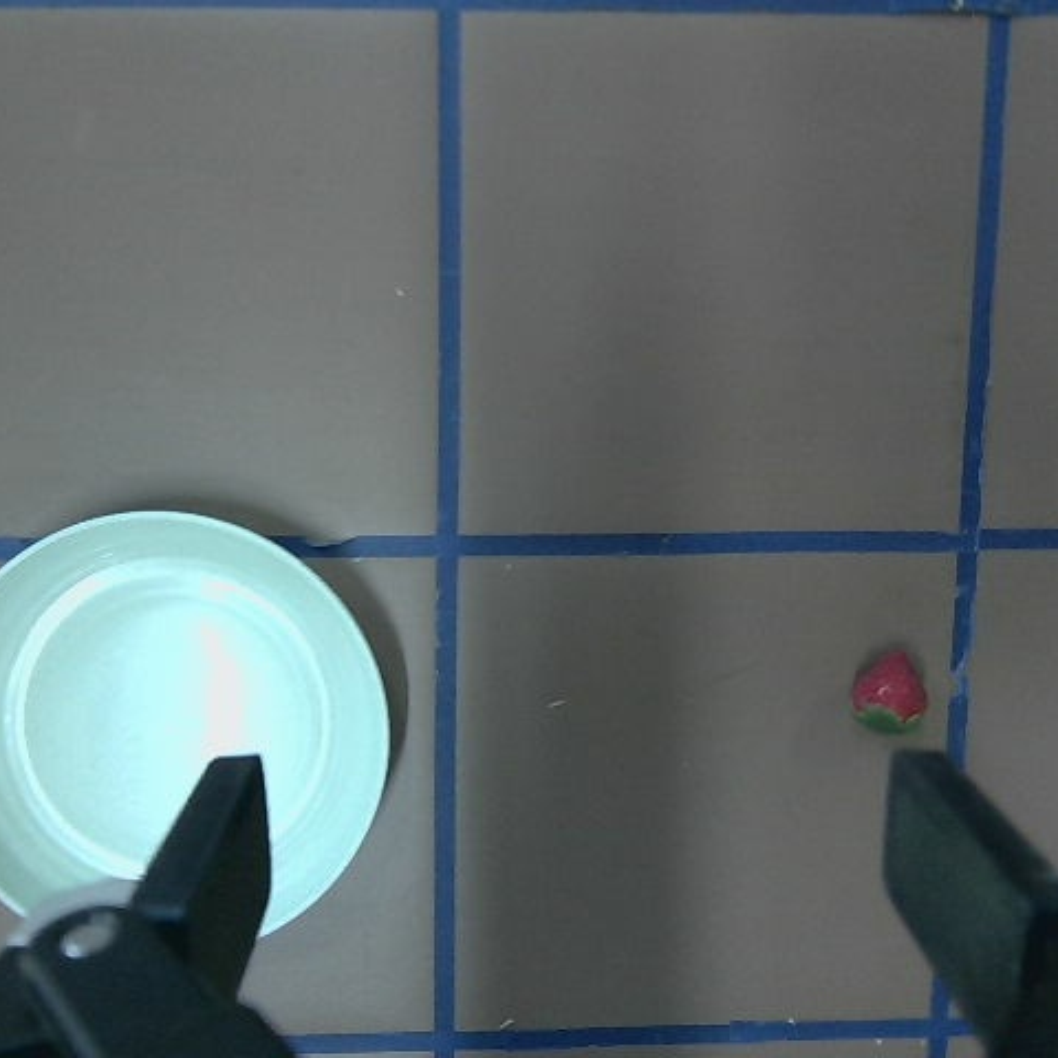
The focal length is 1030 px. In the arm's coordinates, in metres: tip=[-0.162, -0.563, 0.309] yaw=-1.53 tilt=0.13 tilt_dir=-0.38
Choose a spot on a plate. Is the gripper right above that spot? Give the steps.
Plate: pixel (146, 644)
Going straight down, the gripper lands at: (505, 551)
Gap right in the image ≈ -0.163 m
Gap up in the image ≈ -0.038 m
Image right, in the arm's axes = (cos(yaw), sin(yaw)) = (cos(-1.53), sin(-1.53)) = (0.041, -0.999)
Image up, in the arm's axes = (-sin(yaw), cos(yaw)) = (0.999, 0.041)
Move = gap right × image right + gap up × image up = -0.163 × (0.041, -0.999) + (-0.038) × (0.999, 0.041) = (-0.045, 0.161) m
Target = tip + move = (-0.162, -0.563) + (-0.045, 0.161) = (-0.207, -0.402) m
Distance to move = √((-0.045)² + 0.161²) = 0.167 m
Lined up (within 0.02 m)? 0.167 ≥ 0.02, so no
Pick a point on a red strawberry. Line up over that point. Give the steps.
Red strawberry: pixel (891, 699)
Going straight down, the gripper lands at: (505, 551)
Gap right in the image ≈ 0.170 m
Gap up in the image ≈ -0.067 m
Image right, in the arm's axes = (cos(yaw), sin(yaw)) = (cos(-1.53), sin(-1.53)) = (0.041, -0.999)
Image up, in the arm's axes = (-sin(yaw), cos(yaw)) = (0.999, 0.041)
Move = gap right × image right + gap up × image up = 0.170 × (0.041, -0.999) + (-0.067) × (0.999, 0.041) = (-0.060, -0.173) m
Target = tip + move = (-0.162, -0.563) + (-0.060, -0.173) = (-0.222, -0.736) m
Distance to move = √((-0.060)² + (-0.173)²) = 0.183 m
Lined up already (within 0.02 m)? 0.183 ≥ 0.02, so no
